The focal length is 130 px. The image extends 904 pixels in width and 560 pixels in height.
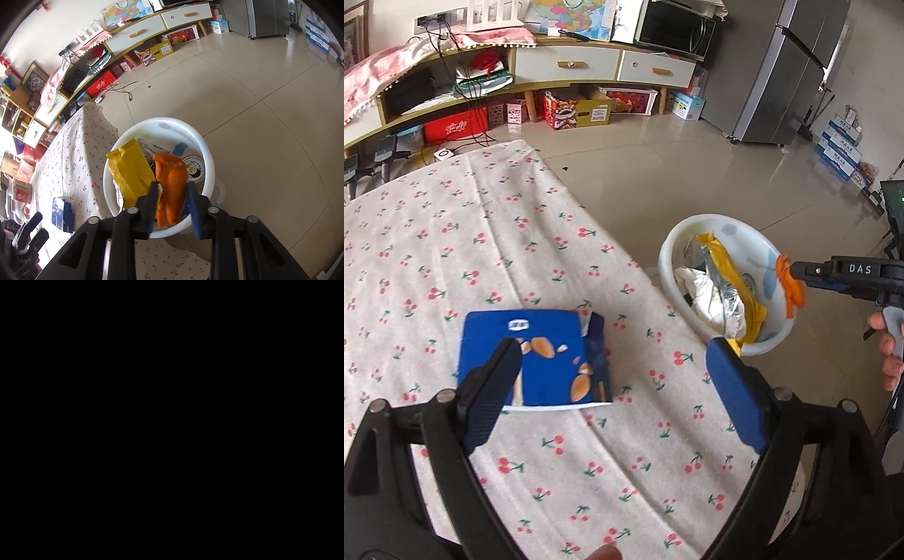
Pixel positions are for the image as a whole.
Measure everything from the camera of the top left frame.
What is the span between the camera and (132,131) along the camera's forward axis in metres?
0.230

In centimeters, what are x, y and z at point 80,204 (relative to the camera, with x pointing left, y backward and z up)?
(18.2, -20.0, -10.3)

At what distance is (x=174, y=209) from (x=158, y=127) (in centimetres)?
15.2

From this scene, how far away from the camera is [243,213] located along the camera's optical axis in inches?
14.70

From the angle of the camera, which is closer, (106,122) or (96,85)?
(106,122)

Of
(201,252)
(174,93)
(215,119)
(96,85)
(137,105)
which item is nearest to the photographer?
(201,252)

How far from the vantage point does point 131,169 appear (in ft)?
0.610

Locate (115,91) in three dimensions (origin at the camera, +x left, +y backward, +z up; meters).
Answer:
(0.447, -0.892, 0.470)

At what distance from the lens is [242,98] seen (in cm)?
53.1

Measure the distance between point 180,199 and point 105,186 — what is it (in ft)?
0.520

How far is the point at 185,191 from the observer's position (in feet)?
0.382

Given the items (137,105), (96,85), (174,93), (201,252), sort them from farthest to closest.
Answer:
(96,85), (137,105), (174,93), (201,252)

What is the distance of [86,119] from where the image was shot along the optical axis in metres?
0.322

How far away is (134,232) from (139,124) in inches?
7.56

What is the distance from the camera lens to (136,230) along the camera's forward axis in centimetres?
6.5

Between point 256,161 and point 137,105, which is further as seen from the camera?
point 137,105

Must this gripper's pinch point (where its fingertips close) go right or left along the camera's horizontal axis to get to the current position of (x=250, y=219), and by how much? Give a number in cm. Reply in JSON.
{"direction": "right", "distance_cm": 4.8}

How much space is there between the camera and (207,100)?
0.586 metres

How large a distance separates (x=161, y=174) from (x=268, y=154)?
18.81 inches

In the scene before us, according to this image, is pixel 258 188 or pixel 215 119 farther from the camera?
pixel 215 119

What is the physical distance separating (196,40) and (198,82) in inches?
27.43

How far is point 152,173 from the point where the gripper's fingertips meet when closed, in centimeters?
6.9

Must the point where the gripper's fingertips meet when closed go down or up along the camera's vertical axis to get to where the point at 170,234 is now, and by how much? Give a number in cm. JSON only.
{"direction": "down", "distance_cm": 7.1}

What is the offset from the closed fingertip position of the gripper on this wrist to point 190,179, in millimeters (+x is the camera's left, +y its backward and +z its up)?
(-29, -99, -12)

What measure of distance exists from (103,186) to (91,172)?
0.122 ft

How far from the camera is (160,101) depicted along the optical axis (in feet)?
2.221

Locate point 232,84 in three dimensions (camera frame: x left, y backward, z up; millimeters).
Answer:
(-310, -581, 352)
